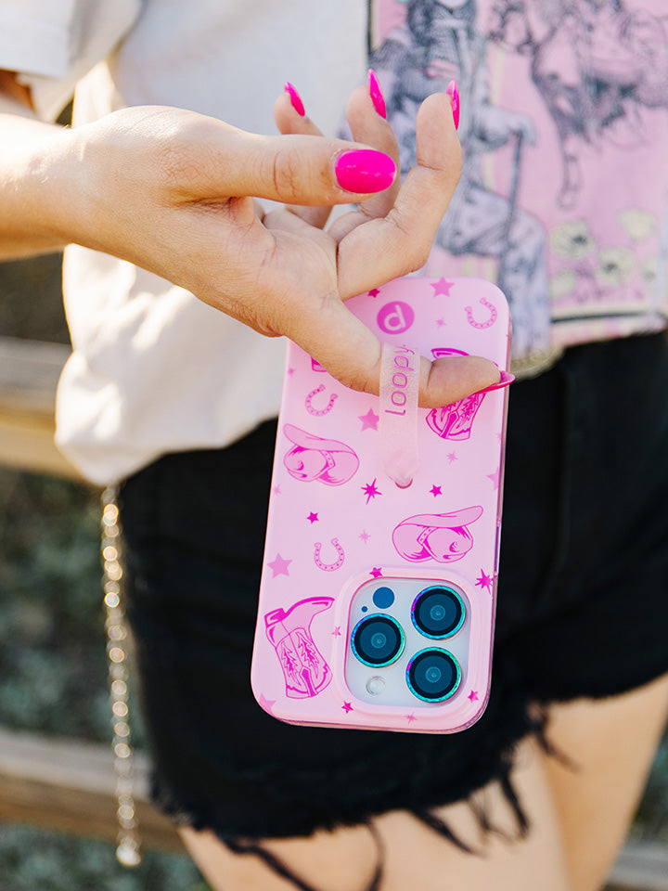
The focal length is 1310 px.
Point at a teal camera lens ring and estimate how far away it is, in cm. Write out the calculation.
Position in the image: (378, 640)
Edges: (361, 662), (394, 618)
Apparent size = √((394 - 361)² + (662 - 618)²) = 55 px
Actual size ≈ 1.7 cm
Depth = focal length · actual size / apparent size = 1310 · 1.7 / 55 = 40.5 cm
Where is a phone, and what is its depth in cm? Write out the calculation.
Position in the image: (381, 536)
Edges: (355, 726), (426, 280)
Apparent size = √((426 - 355)² + (726 - 280)²) = 452 px
Actual size ≈ 14.3 cm
Depth = focal length · actual size / apparent size = 1310 · 14.3 / 452 = 41.4 cm
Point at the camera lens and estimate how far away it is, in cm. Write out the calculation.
Position in the image: (433, 675)
Edges: (408, 686), (457, 664)
Apparent size = √((457 - 408)² + (686 - 664)²) = 54 px
Actual size ≈ 1.7 cm
Depth = focal length · actual size / apparent size = 1310 · 1.7 / 54 = 41.2 cm
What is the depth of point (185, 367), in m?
0.49
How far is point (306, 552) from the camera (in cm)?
41.8
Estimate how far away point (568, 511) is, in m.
0.52
